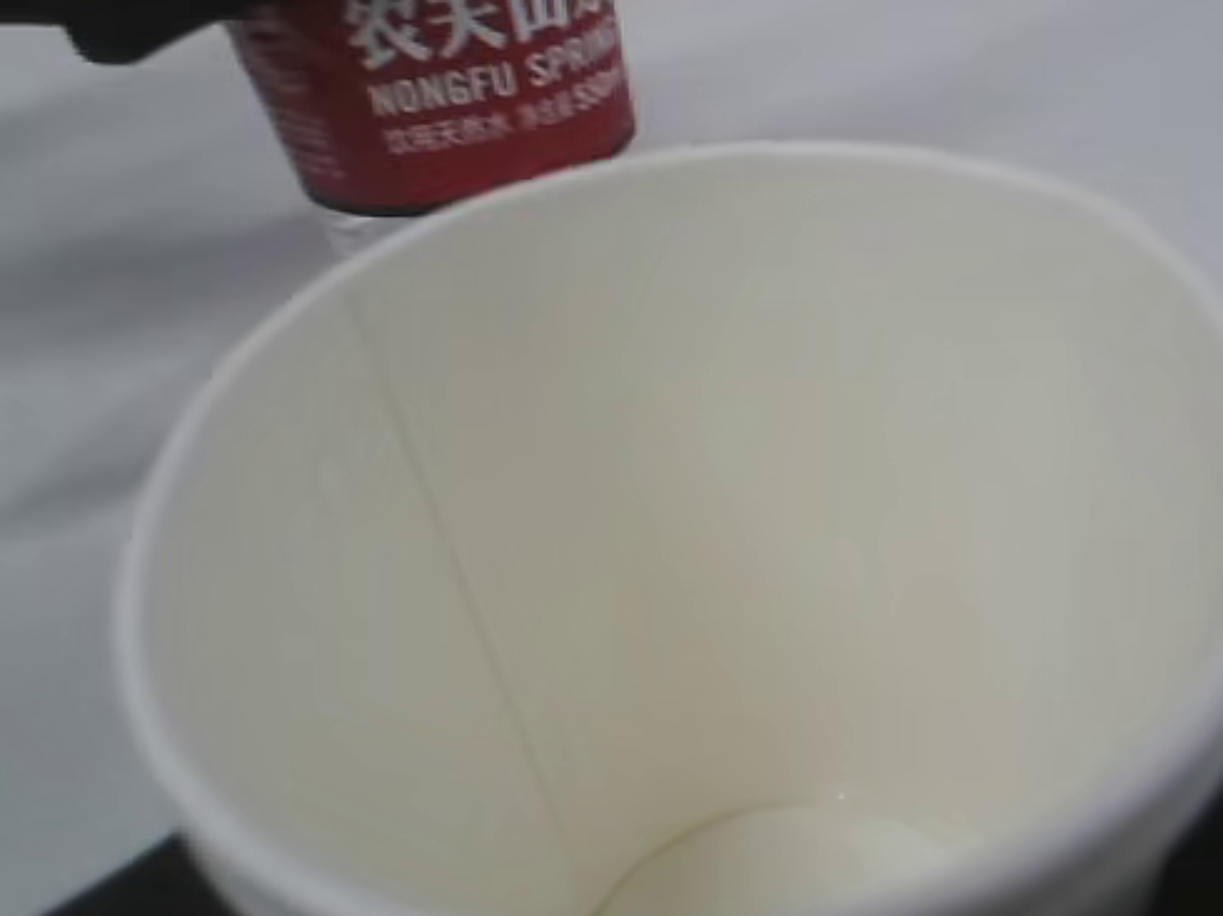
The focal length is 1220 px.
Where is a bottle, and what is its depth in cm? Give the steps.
Pixel: (418, 88)
Edges: (282, 139), (613, 12)
Apparent span = sqrt((613 - 282)**2 + (139 - 12)**2) = 355 px
Real span ~ 6.6 cm
Depth = focal length * real span / apparent span = 1220 * 6.6 / 355 = 22.7 cm
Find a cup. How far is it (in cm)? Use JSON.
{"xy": [702, 605], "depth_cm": 13.4}
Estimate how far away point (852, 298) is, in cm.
11.4
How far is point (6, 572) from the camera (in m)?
0.223
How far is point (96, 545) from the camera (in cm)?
22.7
